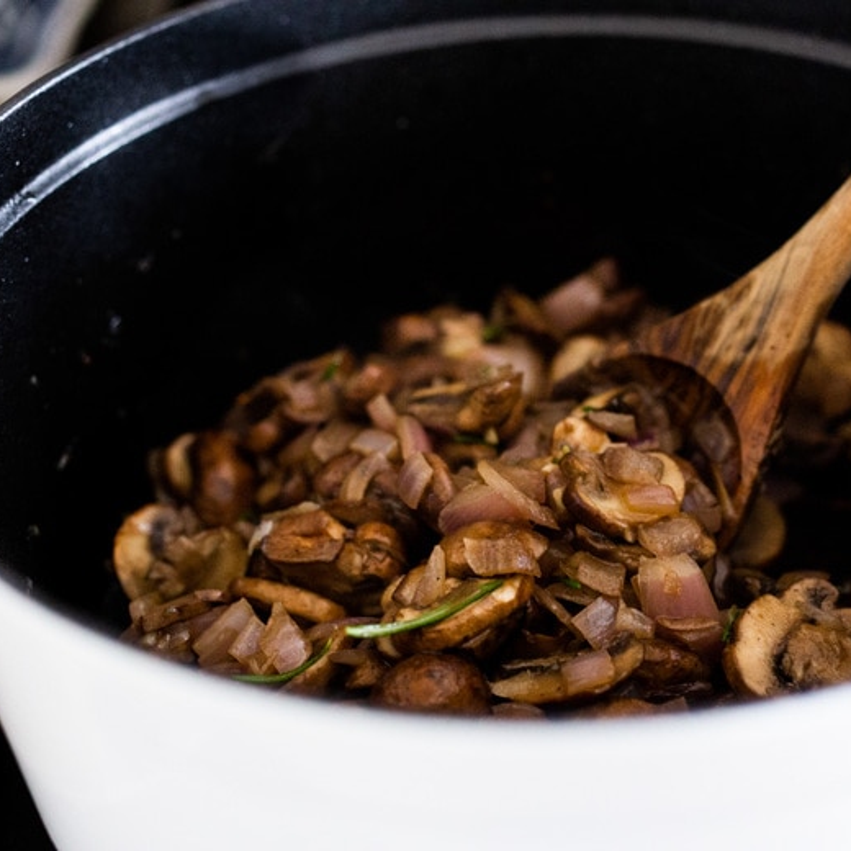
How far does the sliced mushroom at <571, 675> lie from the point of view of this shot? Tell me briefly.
34.7 cm from the camera.
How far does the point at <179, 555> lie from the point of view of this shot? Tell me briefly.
42.9 cm from the camera.
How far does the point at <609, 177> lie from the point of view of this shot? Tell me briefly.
50.6 cm from the camera.
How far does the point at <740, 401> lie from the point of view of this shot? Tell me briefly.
43.0 cm from the camera.
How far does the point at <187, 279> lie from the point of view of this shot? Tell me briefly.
47.3 cm from the camera.
